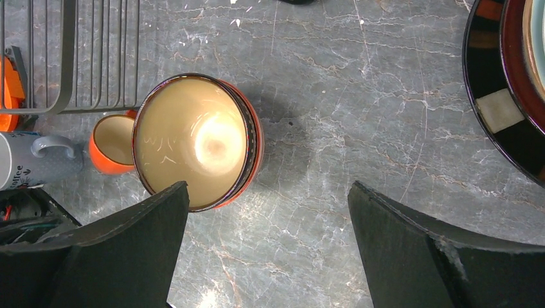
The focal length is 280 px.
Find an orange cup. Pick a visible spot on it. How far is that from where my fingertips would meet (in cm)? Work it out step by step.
Where the fingertips would meet: at (268, 186), depth ≈ 15.0 cm
Orange cup: at (110, 144), depth ≈ 29.9 cm
Ahead = object depth - fingertip depth = 29.9 - 15.0 = 14.9 cm
Right of the fingertips ≈ -17.2 cm
Down from the fingertips ≈ -2.9 cm
Distance = sqrt(ahead^2 + right^2 + down^2) = sqrt(14.9^2 + (-17.2)^2 + (-2.9)^2) = 22.9 cm
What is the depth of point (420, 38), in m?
0.230
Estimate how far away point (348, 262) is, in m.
0.253
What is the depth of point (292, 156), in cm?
27.3
